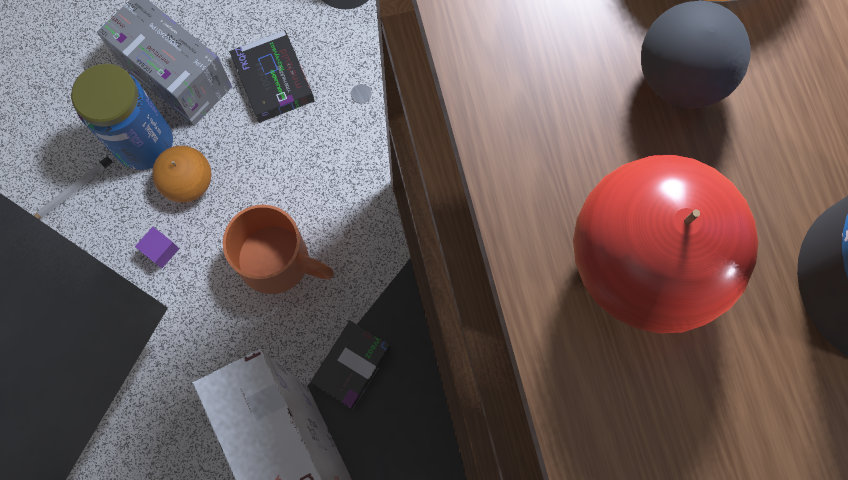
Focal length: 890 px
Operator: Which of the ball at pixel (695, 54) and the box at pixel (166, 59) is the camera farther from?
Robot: the box
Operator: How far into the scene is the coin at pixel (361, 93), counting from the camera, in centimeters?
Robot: 101.0 centimetres
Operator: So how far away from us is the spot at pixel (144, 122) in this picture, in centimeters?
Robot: 89.6 centimetres
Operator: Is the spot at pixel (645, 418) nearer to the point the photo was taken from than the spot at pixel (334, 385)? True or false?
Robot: true
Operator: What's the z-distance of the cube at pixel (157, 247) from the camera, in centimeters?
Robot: 93.4 centimetres
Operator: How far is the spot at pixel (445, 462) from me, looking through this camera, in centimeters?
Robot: 90.7 centimetres
